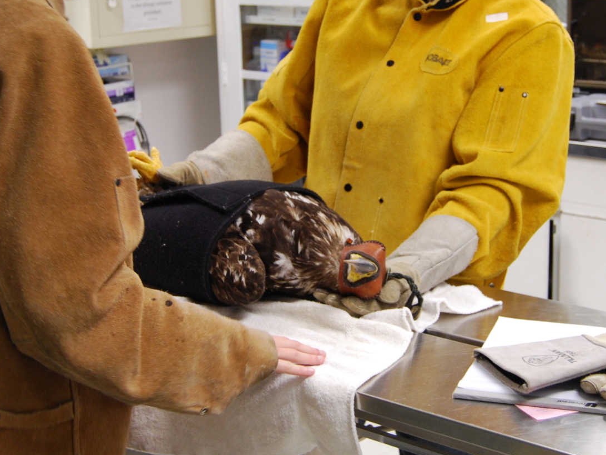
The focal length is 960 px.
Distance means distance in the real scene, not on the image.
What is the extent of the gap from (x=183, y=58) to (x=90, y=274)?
354cm

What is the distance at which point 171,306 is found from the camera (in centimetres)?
117

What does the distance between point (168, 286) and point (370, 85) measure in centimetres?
58

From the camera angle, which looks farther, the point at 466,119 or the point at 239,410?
the point at 466,119

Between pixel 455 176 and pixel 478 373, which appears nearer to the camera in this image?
pixel 478 373

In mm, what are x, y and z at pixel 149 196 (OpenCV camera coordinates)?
(-255, -52, 1588)

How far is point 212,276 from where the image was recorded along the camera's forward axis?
1.47 metres

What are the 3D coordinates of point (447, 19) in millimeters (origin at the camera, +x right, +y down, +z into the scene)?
(271, -389, 1776)

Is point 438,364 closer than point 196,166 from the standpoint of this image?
Yes

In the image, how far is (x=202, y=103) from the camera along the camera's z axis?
15.1ft

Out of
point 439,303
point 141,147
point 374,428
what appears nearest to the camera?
point 374,428

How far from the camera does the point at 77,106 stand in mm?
1050

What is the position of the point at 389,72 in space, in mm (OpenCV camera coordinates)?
(164, -294, 1802)

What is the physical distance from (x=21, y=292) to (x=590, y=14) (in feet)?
9.31

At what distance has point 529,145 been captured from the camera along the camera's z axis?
166cm

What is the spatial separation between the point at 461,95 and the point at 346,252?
0.41 metres

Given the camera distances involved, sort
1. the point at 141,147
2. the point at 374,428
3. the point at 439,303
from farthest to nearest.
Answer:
the point at 141,147 → the point at 439,303 → the point at 374,428

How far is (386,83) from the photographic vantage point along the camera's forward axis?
5.88 ft

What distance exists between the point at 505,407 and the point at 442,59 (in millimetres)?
697

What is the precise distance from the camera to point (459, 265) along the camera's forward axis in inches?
64.3

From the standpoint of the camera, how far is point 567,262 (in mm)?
3292

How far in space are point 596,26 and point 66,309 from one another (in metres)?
2.81

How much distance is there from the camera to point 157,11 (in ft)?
12.8
